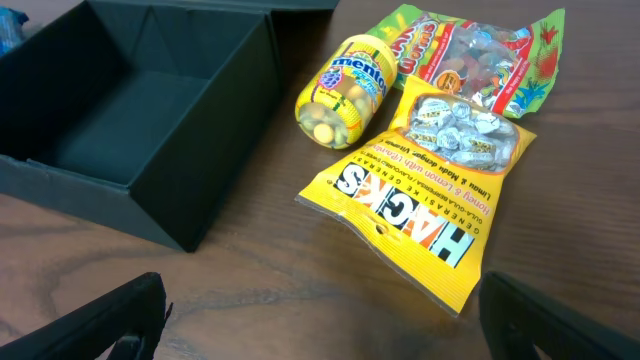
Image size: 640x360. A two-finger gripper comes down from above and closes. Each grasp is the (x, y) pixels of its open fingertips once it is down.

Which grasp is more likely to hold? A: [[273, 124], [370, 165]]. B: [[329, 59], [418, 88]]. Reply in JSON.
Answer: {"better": "B", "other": "slips"}

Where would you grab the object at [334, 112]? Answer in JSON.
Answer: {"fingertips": [[306, 83], [405, 111]]}

